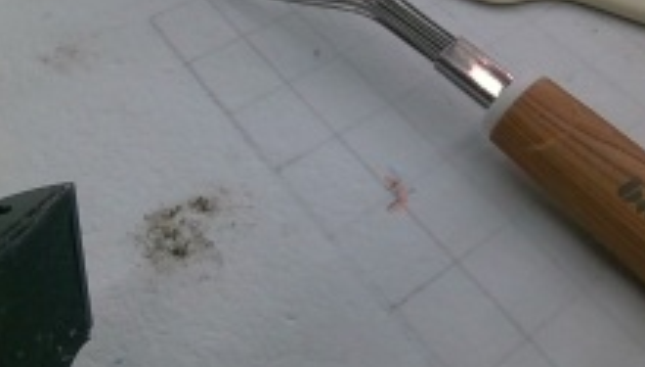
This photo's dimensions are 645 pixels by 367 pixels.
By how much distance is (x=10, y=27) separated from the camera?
193mm

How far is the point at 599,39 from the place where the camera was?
0.197m

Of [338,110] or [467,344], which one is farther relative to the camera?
[338,110]

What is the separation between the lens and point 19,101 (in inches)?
6.99

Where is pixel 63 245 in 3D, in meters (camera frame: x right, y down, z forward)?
(-0.036, 0.009, 0.089)

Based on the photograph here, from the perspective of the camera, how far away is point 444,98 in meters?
0.182

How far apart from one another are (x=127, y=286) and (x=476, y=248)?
8.4cm

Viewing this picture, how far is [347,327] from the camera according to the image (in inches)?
5.66

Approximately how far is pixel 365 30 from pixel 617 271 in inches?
3.93

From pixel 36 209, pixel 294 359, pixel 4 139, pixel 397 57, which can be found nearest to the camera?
pixel 36 209

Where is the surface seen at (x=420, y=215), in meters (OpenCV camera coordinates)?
(0.025, 0.008, 0.160)

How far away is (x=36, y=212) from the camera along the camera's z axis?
3.31 inches

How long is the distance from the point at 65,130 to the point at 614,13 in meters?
0.171

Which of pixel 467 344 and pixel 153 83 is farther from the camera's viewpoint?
pixel 153 83

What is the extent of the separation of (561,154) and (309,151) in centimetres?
6.3

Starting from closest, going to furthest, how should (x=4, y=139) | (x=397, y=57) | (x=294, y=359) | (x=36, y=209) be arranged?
(x=36, y=209), (x=294, y=359), (x=4, y=139), (x=397, y=57)

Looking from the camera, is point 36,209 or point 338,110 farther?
point 338,110

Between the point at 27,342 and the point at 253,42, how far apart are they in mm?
132

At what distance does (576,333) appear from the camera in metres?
0.144

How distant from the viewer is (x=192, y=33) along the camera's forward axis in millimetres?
194

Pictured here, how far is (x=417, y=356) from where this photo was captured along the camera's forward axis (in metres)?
0.140

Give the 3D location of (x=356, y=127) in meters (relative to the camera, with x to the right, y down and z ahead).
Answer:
(0.009, -0.015, 0.175)
